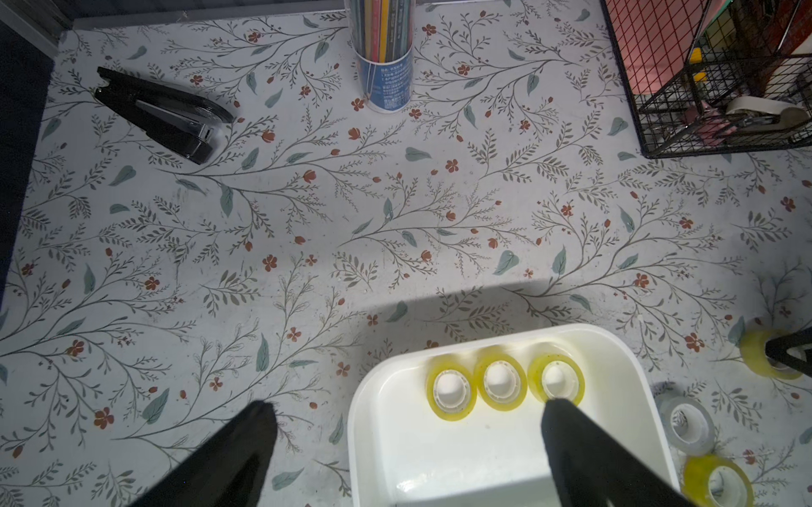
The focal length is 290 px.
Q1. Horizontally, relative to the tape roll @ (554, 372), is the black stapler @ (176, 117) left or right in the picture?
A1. Left

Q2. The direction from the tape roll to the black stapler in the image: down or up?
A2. Up

